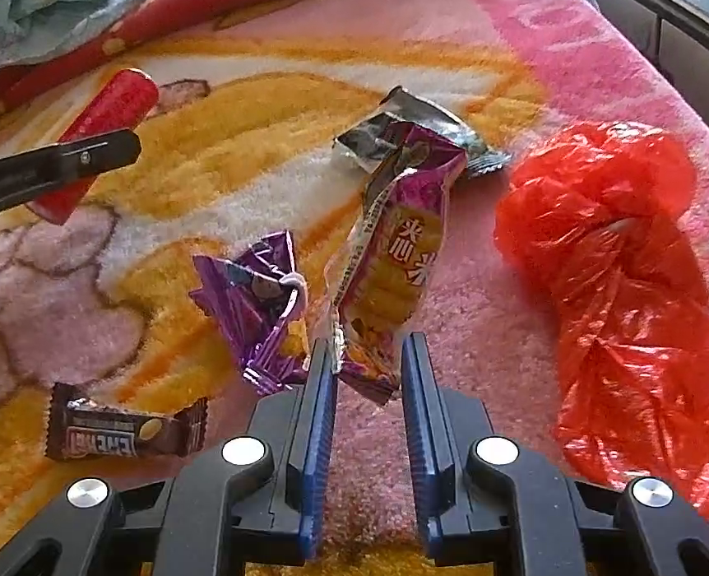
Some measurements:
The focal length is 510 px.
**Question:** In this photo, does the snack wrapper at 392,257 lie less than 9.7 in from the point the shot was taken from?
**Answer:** yes

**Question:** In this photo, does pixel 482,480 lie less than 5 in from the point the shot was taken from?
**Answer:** yes

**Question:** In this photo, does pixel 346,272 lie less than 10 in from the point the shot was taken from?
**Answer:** yes

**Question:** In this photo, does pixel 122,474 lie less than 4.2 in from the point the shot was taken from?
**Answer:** no

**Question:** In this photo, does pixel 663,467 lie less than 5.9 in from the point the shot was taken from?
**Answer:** yes

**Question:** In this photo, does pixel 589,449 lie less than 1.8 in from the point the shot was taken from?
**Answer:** no

